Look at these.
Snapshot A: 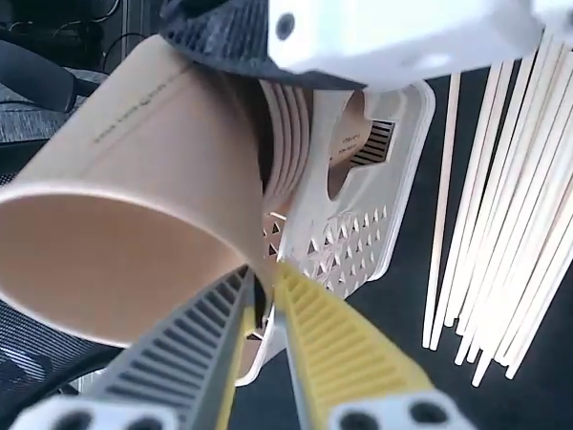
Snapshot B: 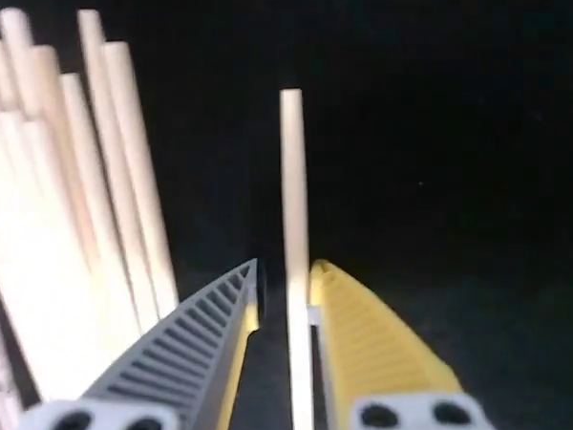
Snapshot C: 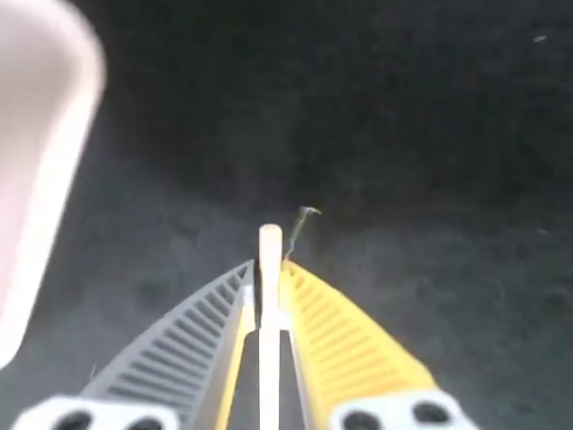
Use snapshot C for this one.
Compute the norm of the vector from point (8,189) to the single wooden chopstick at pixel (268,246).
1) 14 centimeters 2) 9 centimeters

2)

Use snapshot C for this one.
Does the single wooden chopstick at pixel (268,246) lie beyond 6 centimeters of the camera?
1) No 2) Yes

2)

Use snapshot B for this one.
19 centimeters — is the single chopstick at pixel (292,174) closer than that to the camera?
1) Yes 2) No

1)

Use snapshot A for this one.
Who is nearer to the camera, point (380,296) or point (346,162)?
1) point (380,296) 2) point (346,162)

2)

